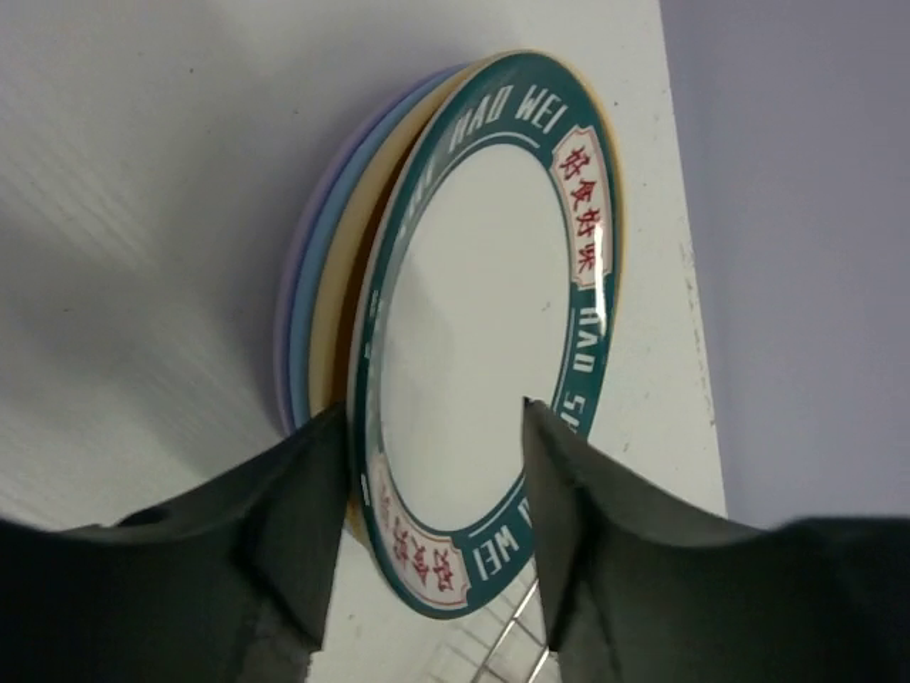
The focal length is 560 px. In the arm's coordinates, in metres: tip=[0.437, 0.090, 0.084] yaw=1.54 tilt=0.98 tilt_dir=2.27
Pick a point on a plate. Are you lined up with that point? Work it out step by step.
Plate: pixel (488, 306)
Where the gripper would land if lowered straight down: (285, 379)
Error right in the picture: about 0.074 m
Error up in the picture: about 0.020 m
Picture right, in the arm's axes = (cos(yaw), sin(yaw)) = (cos(1.54), sin(1.54)) = (0.031, 1.000)
Picture up, in the arm's axes = (-sin(yaw), cos(yaw)) = (-1.000, 0.031)
Move = error right * picture right + error up * picture up = 0.074 * (0.031, 1.000) + 0.020 * (-1.000, 0.031) = (-0.018, 0.075) m
New position = tip + move = (0.437, 0.090) + (-0.018, 0.075) = (0.419, 0.165) m
Distance to move = sqrt((-0.018)^2 + 0.075^2) = 0.077 m
Lined up (within 0.02 m)? 0.077 >= 0.02, so no
